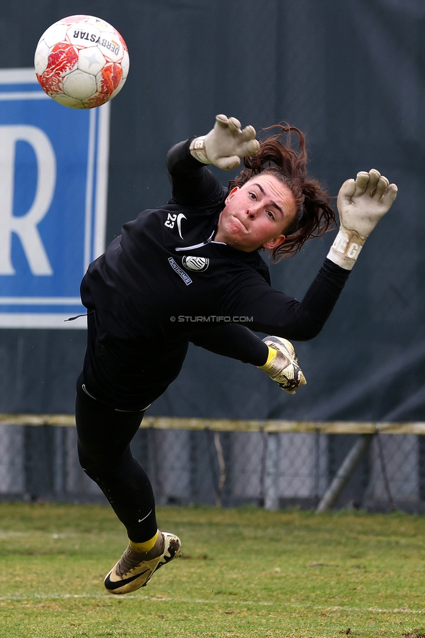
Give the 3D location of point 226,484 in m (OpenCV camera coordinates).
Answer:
(0.12, 1.43, 15.53)

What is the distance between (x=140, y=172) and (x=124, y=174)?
0.55ft

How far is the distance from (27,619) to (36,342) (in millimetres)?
7034

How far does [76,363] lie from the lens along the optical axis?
15180mm

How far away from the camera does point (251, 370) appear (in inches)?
577

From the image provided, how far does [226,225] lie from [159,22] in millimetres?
8438

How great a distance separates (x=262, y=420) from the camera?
14.5 metres

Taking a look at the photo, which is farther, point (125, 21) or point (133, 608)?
point (125, 21)

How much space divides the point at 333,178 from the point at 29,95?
294cm

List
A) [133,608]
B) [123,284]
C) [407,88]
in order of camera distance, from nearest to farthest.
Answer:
[123,284] < [133,608] < [407,88]

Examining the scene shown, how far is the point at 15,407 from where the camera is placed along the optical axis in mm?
15312

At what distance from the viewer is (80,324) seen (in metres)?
15.1

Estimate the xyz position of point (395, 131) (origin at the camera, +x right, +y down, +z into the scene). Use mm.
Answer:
(1476, -1507, 14445)

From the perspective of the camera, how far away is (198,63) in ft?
49.8

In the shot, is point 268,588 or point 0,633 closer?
point 0,633

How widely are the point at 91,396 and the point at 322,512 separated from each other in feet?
22.7

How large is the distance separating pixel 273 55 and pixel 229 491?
3763mm

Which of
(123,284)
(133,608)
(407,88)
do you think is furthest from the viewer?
(407,88)

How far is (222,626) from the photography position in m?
8.20

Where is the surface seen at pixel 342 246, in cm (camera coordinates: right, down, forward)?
(48, -27, 661)

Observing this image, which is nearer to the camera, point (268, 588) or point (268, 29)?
point (268, 588)

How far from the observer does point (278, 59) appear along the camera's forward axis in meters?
14.9

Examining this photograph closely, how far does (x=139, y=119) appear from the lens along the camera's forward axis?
15344 mm
